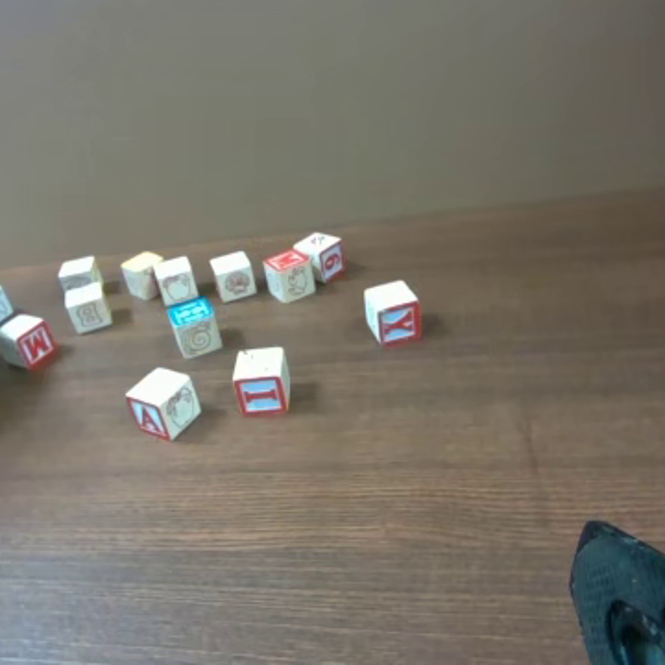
To get the blue-sided cube near (x=193, y=316) more centred, should the arm rotate the camera a bit right?
Options: no | yes
Answer: no
Of the pale cube near (x=390, y=302) and the blue-sided cube near (x=193, y=316), how many sit further left in the photo than the blue-sided cube near (x=193, y=316): one or none?
Options: none | one
Answer: none
